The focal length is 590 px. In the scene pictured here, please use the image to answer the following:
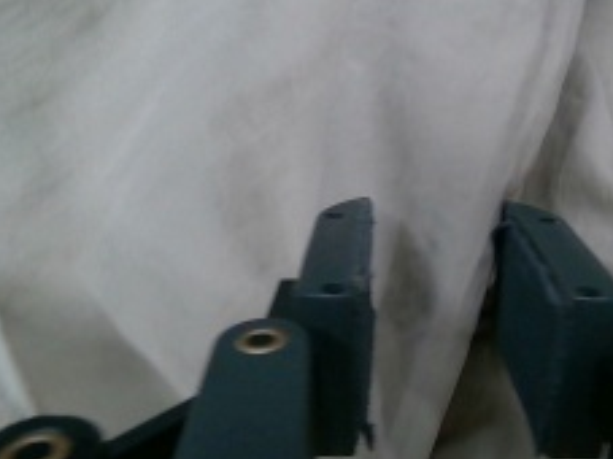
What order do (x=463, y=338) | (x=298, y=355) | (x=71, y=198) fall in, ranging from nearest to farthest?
(x=298, y=355), (x=463, y=338), (x=71, y=198)

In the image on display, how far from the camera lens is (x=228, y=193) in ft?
0.425

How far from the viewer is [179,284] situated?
12.2 centimetres

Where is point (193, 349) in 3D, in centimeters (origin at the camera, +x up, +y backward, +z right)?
(-2.2, -11.3, -2.1)

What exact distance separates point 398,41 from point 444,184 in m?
0.040

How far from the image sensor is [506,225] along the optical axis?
92 mm

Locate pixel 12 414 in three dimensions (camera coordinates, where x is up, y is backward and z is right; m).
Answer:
(-0.034, -0.117, -0.054)

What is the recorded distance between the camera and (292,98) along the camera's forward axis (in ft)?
0.443

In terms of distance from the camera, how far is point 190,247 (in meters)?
0.125

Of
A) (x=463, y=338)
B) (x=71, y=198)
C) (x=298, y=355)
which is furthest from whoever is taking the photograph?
(x=71, y=198)

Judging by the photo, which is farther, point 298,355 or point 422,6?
point 422,6

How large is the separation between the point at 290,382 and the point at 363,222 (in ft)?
0.124

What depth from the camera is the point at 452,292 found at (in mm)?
95

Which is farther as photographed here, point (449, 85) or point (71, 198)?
point (71, 198)

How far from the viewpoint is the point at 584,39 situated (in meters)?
0.137

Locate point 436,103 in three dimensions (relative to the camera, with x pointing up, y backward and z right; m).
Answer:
(0.025, -0.114, 0.026)

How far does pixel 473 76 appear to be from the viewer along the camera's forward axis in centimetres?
11.4

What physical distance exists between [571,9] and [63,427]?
0.120 metres

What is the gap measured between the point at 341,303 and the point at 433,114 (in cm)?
5.4

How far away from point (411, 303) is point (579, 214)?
0.129 feet

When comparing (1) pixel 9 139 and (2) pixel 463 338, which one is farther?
(1) pixel 9 139

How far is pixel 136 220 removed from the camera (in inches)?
5.28
